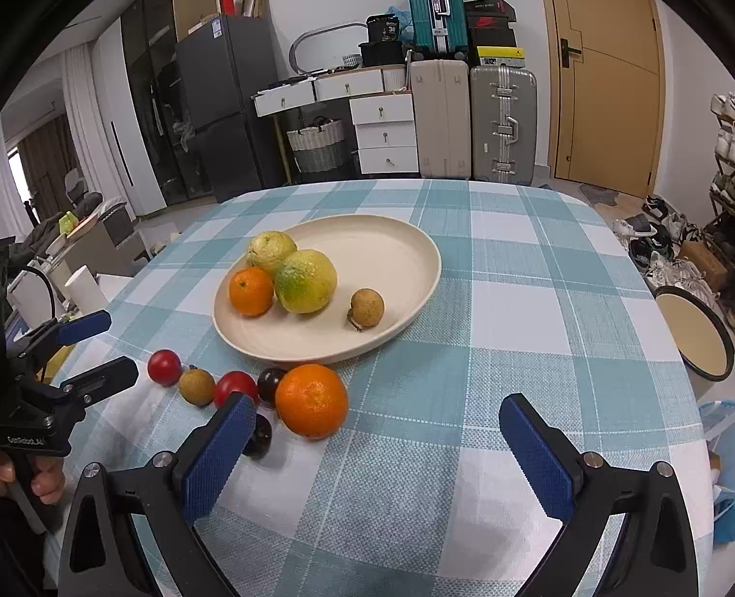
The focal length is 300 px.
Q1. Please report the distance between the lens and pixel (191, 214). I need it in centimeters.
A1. Depth: 227.6 cm.

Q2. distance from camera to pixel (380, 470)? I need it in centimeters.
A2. It's about 14.2 cm away.

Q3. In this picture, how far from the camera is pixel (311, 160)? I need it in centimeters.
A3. Approximately 180.4 cm.

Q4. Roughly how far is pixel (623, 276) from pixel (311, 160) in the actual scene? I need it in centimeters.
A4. About 192.3 cm apart.

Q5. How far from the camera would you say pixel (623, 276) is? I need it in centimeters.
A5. The camera is 23.1 cm from pixel (623, 276).

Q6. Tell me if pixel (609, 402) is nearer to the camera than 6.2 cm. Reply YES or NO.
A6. NO

